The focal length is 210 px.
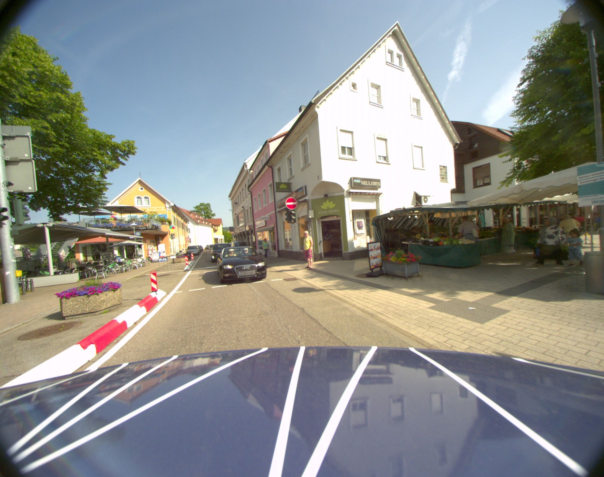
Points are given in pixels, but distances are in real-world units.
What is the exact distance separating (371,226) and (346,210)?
154cm

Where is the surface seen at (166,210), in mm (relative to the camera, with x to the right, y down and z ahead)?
(-23994, -5336, 37346)

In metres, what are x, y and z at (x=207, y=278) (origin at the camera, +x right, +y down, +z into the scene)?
(-4.68, 1.84, 10.41)

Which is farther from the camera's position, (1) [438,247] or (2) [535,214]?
(2) [535,214]

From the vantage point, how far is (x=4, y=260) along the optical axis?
6854 mm

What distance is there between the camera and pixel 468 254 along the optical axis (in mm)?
7079

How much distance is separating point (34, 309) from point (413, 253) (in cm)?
1296

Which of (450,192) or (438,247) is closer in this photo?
(438,247)

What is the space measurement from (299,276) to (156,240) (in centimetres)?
2830

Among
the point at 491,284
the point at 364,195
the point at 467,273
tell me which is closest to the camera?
the point at 491,284

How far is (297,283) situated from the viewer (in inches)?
321

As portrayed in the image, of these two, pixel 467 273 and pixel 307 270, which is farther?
pixel 307 270

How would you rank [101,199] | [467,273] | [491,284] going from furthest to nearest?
[101,199]
[467,273]
[491,284]

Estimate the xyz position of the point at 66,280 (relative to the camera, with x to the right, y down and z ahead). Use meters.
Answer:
(-12.74, 2.11, 11.42)

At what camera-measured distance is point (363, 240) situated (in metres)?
12.2

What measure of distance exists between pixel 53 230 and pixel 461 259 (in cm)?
1953

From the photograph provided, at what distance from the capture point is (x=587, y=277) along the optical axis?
13.4ft

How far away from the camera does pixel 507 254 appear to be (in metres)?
9.52

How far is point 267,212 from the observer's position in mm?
19544

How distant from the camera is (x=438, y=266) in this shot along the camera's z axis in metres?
7.61

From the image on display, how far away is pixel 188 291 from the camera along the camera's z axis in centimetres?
763

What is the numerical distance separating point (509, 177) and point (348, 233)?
7079 millimetres

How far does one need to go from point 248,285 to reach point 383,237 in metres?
6.98
